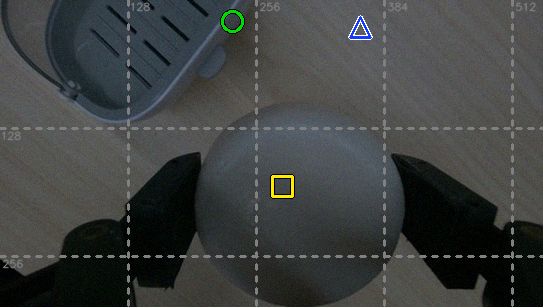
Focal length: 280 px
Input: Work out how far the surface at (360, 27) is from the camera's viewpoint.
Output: 0.186 m
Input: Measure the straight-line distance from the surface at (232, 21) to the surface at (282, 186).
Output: 0.108 m
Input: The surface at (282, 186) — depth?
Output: 0.072 m
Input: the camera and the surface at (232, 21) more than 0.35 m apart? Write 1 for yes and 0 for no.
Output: 0
